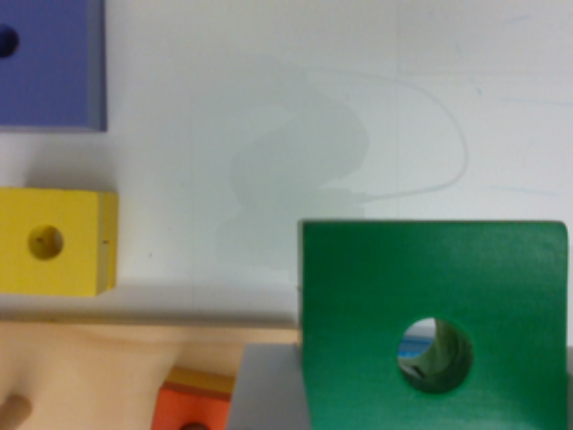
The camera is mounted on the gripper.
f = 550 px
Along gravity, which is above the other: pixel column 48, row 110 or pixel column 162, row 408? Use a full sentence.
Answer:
The one that's higher is pixel column 162, row 408.
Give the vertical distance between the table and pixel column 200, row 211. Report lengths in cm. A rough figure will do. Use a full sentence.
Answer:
Relative to the table, the height of pixel column 200, row 211 is 0 cm.
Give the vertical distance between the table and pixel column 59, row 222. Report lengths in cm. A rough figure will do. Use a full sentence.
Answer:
Measured up from the table, pixel column 59, row 222 is at 3 cm.
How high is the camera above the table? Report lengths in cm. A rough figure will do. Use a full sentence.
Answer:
The camera is 29 cm above the table.
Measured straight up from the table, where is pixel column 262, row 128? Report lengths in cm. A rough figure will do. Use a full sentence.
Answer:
Pixel column 262, row 128 is 0 cm above the table.
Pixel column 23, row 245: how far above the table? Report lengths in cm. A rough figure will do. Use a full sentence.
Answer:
Relative to the table, the height of pixel column 23, row 245 is 3 cm.
